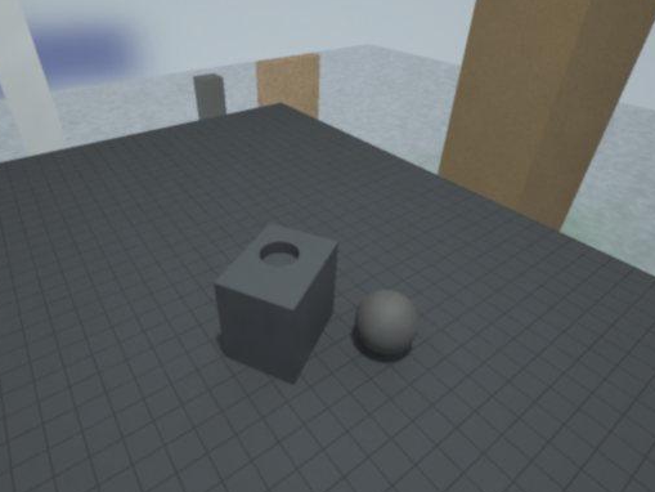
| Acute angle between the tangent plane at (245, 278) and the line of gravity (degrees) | 90 |
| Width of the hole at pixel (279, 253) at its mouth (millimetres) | 24 |
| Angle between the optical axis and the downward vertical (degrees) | 53 |
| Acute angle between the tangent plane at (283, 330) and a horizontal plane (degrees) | 90 |
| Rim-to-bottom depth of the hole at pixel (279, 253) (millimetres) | 9 |
